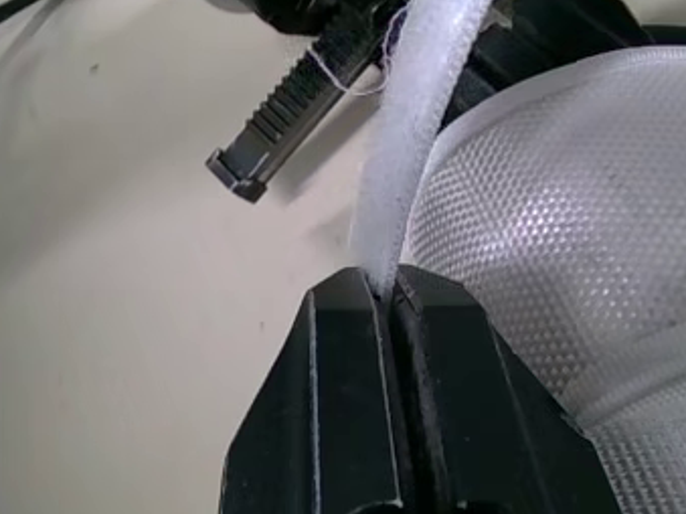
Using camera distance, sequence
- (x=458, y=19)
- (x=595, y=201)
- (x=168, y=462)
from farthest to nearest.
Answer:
1. (x=168, y=462)
2. (x=595, y=201)
3. (x=458, y=19)

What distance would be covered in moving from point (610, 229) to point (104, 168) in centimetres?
15.9

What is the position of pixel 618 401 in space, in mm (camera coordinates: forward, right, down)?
(89, 31, 16)

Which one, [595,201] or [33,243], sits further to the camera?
[33,243]

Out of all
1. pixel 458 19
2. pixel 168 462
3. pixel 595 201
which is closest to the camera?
pixel 458 19

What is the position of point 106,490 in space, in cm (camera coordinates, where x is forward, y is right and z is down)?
(17.9, -5.5, 5.4)

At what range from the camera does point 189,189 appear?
209 mm

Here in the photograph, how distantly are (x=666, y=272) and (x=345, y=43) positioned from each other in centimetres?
8.6

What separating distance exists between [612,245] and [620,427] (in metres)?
0.028

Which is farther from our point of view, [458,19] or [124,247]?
[124,247]

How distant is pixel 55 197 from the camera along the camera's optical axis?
8.94 inches

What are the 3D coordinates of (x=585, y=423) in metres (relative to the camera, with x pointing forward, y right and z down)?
(0.089, 0.027, 0.019)

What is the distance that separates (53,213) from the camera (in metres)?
0.225

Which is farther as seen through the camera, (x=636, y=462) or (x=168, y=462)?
(x=168, y=462)

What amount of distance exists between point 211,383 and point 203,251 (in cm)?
3.5

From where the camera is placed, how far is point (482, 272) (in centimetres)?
11.1

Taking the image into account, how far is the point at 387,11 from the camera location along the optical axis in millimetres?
148

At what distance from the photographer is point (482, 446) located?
0.064m

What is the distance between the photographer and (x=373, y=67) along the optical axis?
189 millimetres

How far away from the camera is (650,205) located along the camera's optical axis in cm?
10.8

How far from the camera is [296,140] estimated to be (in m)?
0.174

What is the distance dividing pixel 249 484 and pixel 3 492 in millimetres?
153

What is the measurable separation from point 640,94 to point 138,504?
5.25 inches
